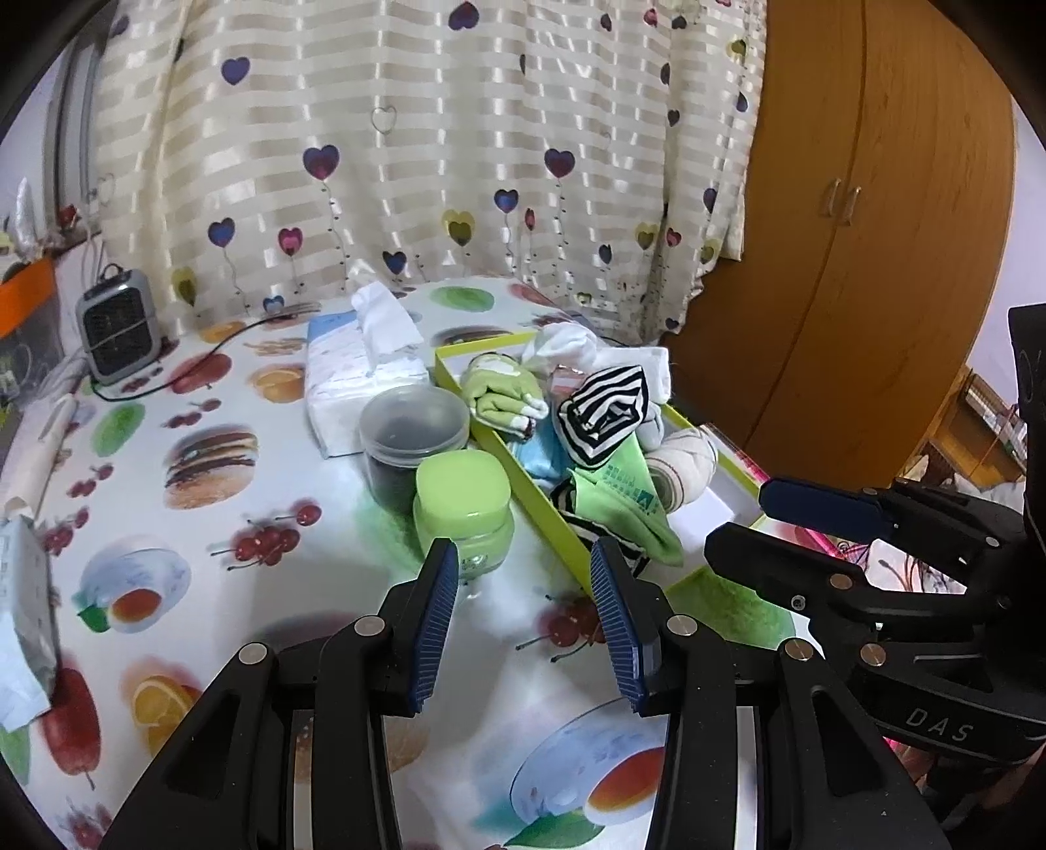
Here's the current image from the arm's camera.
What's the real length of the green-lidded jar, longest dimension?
~7 centimeters
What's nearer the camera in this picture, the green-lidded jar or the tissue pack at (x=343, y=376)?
the green-lidded jar
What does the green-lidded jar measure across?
~5 centimeters
